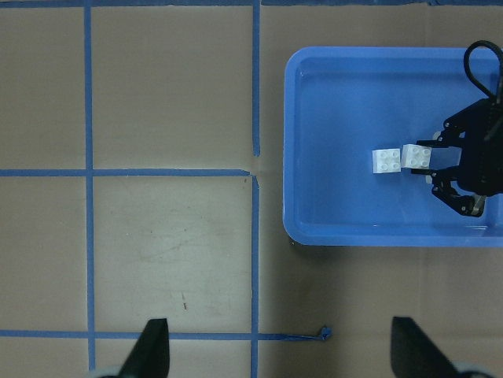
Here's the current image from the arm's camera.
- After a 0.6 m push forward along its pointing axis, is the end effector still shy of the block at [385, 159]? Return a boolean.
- false
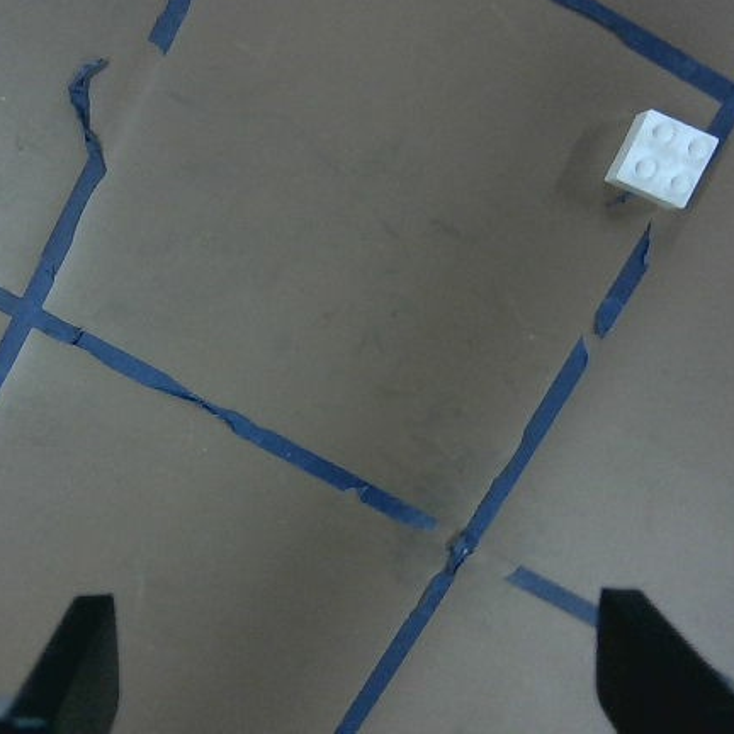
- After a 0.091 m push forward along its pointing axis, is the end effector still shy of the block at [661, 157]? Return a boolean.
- true
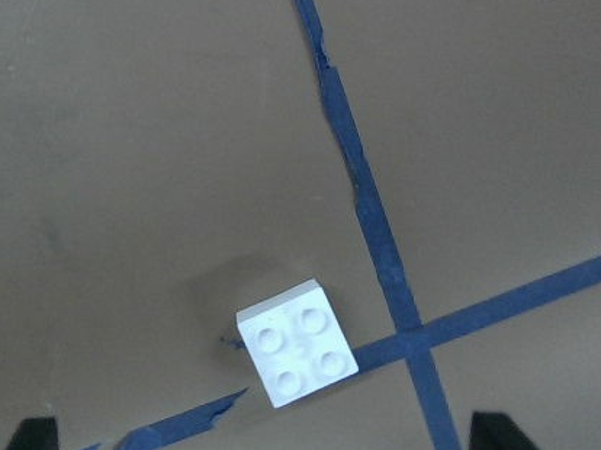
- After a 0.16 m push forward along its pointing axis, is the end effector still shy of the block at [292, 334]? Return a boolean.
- false
